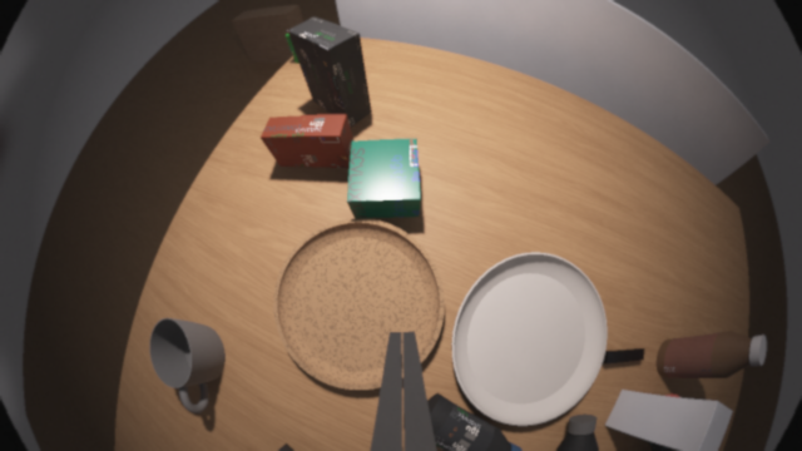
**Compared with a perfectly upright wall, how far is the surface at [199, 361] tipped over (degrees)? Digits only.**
1

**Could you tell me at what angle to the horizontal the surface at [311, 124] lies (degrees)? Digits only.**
0

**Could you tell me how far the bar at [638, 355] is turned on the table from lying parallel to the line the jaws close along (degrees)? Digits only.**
10

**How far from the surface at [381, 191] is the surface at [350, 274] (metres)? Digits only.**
0.087

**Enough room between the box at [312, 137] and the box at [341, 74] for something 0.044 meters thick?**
No

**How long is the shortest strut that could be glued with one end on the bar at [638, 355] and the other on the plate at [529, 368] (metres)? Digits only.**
0.015

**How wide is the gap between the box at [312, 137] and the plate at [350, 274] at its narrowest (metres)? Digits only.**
0.072

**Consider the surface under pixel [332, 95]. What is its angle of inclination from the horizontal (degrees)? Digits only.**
90

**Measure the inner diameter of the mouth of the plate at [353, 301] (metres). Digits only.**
0.155

